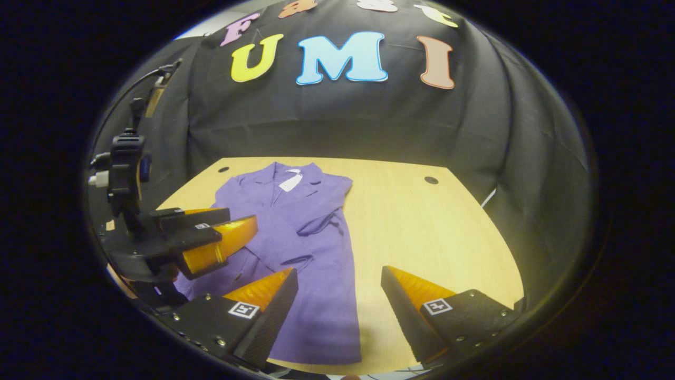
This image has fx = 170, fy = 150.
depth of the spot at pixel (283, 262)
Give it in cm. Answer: 24.2cm
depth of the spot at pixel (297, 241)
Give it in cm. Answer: 27.7cm
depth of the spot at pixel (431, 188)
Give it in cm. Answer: 47.9cm
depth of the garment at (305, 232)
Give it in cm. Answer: 31.4cm
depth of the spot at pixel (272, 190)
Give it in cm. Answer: 44.6cm
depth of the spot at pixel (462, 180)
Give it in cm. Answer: 59.9cm
